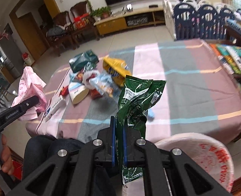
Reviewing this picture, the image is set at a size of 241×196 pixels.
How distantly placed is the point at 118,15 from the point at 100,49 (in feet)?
2.612

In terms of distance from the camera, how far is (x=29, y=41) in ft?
9.770

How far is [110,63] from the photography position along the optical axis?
0.359 m

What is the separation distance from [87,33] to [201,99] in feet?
9.737

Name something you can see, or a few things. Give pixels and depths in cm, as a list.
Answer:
- tablecloth [186,81]: 36.4 cm

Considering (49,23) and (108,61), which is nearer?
(108,61)

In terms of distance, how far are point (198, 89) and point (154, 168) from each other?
1.220 ft

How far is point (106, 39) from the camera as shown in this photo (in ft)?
7.053

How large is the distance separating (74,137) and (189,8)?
1.738m

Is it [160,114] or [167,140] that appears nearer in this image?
[167,140]

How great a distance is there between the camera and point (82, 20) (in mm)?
1941

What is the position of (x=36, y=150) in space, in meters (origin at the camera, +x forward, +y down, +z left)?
(0.262, 0.169, 0.257)

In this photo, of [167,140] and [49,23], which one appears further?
[49,23]

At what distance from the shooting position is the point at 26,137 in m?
1.067

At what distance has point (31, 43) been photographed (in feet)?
10.094

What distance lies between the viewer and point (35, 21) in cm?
293.3

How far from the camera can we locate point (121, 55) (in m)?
0.597

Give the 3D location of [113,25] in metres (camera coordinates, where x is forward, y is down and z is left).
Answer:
(2.009, -1.458, 0.140)
